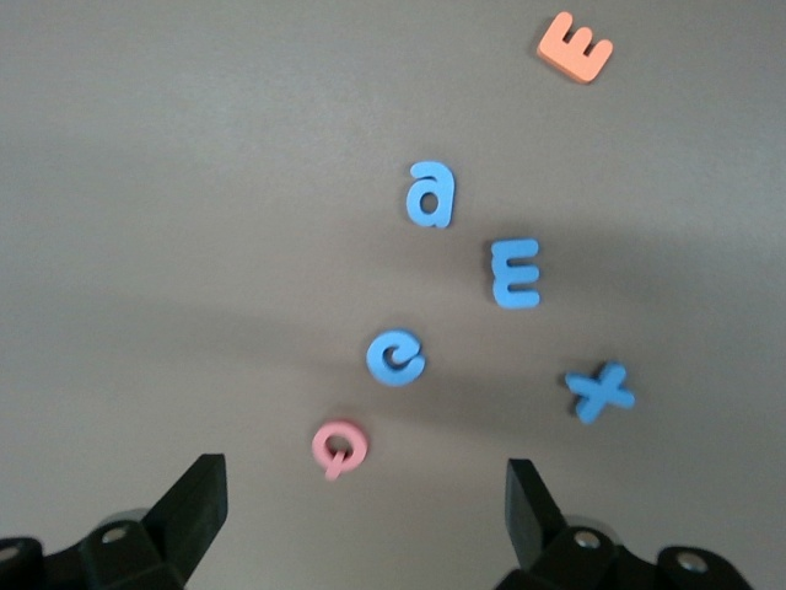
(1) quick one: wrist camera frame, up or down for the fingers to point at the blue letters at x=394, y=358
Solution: Up.
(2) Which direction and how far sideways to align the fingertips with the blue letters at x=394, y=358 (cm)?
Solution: 0.9 cm right.
